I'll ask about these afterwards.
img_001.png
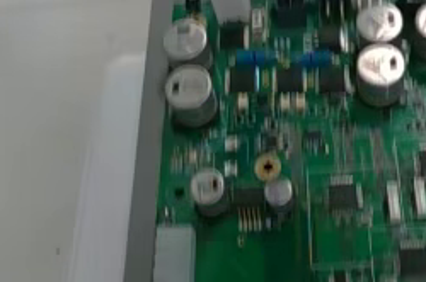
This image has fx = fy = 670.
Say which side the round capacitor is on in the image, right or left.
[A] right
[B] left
[A]
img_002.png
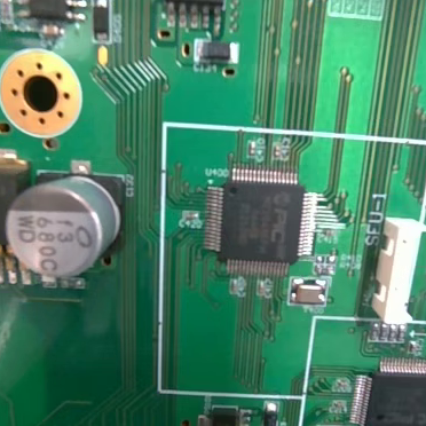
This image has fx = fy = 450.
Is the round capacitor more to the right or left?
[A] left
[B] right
[A]
